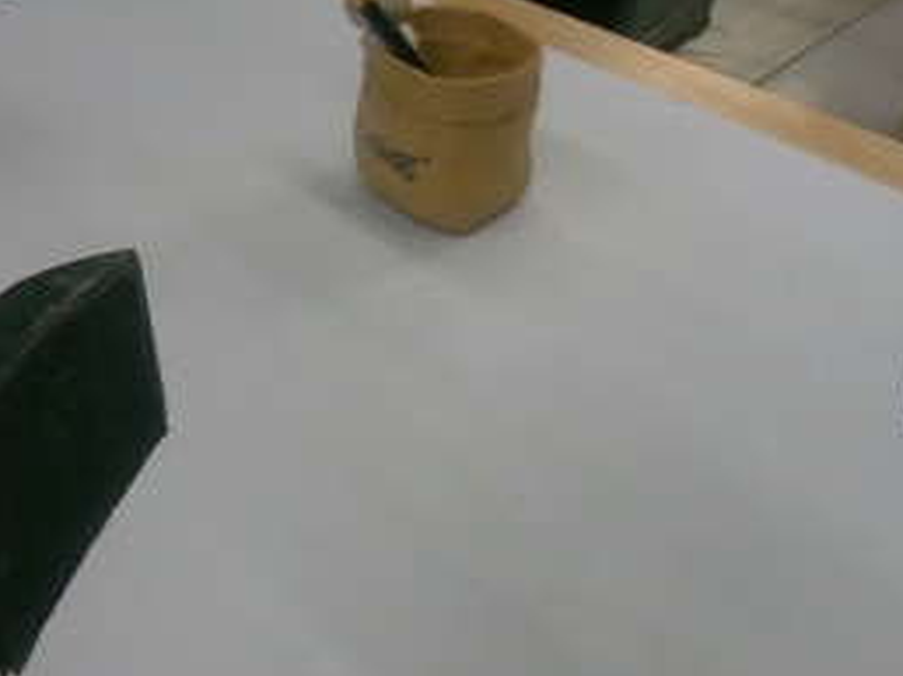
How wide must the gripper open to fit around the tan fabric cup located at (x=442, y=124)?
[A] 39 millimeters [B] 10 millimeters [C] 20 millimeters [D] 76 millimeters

D

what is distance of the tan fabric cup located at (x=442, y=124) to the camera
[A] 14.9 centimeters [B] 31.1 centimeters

B

